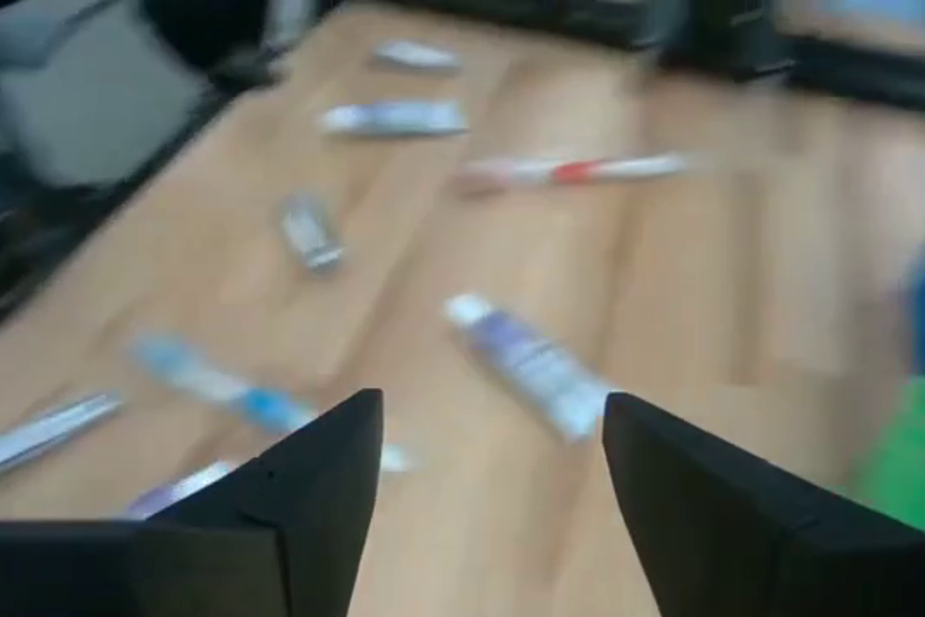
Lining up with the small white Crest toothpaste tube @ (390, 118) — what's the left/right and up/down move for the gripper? Left: 58 mm, then up: 45 mm
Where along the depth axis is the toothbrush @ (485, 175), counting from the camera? 400 mm
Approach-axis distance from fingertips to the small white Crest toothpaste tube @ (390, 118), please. 355 mm
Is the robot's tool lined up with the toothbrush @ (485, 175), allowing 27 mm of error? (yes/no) Yes
